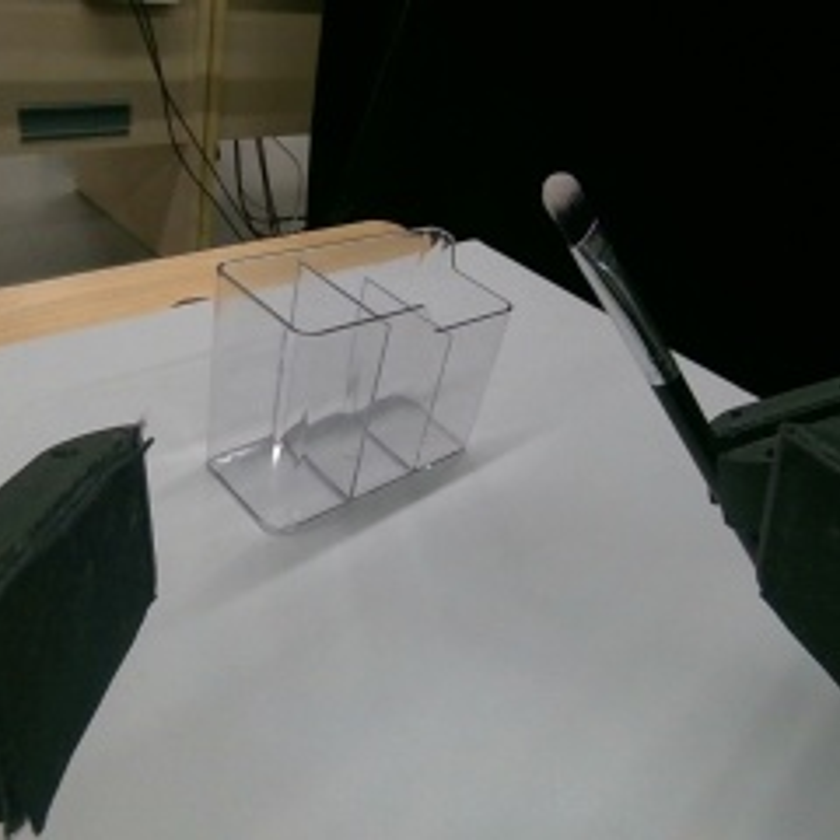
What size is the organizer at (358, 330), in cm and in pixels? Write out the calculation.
Physical size ≈ 13.2 cm
Edge pixels: (211, 404), (494, 354)
Apparent size = √((494 - 211)² + (404 - 354)²) = 287 px
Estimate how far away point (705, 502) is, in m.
0.401
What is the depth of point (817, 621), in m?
0.089
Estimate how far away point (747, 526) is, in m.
0.184
